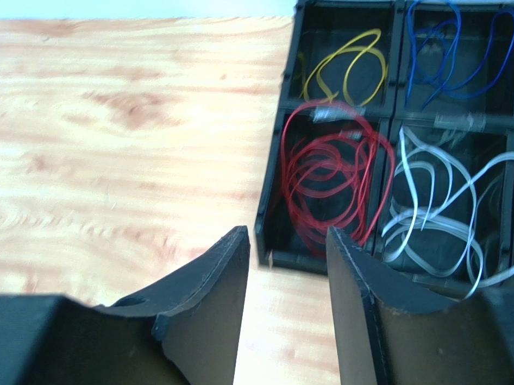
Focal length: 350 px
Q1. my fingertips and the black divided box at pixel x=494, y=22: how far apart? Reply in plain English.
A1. Around 42.2 centimetres to the black divided box at pixel x=494, y=22.

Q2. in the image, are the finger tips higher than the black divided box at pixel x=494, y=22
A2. No.

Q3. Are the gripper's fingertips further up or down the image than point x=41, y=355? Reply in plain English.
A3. The gripper's fingertips are further up in the image.

